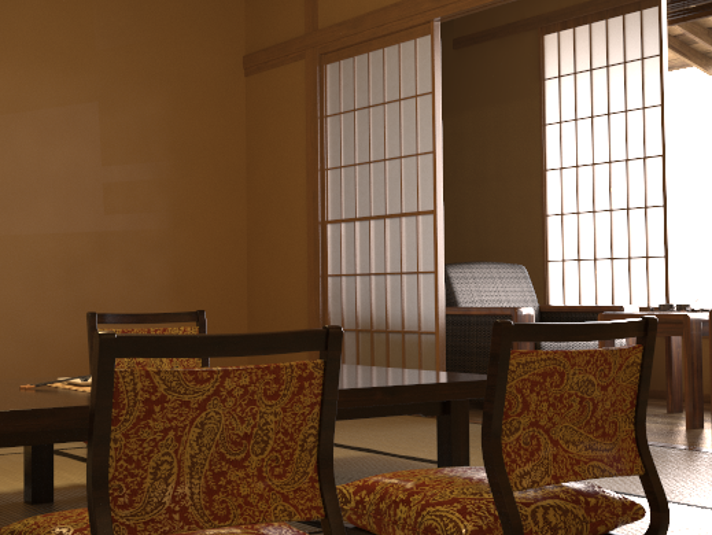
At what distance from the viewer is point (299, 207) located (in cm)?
691

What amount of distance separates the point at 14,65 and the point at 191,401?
4880mm

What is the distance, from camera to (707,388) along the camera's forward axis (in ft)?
21.9

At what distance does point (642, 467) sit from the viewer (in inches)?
111

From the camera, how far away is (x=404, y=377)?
3.58 metres

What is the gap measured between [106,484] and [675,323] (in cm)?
385

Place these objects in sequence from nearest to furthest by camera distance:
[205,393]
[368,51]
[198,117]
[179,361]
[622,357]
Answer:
1. [205,393]
2. [622,357]
3. [179,361]
4. [368,51]
5. [198,117]

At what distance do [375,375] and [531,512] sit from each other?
1.05m

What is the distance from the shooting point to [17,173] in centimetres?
656

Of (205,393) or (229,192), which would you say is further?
(229,192)

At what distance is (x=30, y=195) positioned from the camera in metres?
6.60

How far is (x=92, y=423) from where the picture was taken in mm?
2080

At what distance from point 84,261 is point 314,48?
1.76m

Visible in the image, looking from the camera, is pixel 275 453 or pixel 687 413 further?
pixel 687 413

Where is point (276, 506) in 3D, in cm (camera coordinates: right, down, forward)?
(-15, 44, 223)

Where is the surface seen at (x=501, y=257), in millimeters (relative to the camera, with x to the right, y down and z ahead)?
(952, -69, 8029)

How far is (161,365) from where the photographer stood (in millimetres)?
4679

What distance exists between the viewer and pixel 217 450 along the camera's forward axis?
218 centimetres

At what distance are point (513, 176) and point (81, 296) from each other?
292cm

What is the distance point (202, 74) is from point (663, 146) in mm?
2714

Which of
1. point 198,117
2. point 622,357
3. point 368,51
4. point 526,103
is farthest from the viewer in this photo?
point 526,103

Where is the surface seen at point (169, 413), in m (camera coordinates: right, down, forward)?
(-0.33, 0.26, 2.13)

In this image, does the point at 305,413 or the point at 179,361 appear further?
the point at 179,361
